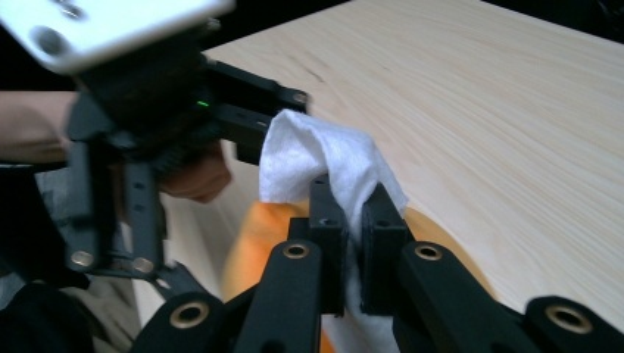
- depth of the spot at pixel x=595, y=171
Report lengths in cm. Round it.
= 27
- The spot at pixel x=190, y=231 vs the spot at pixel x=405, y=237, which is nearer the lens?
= spot at pixel x=405, y=237
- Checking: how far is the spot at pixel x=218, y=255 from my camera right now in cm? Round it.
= 25
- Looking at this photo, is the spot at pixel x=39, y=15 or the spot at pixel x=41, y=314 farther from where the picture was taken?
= spot at pixel x=41, y=314
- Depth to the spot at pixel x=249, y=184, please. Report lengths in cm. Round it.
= 30
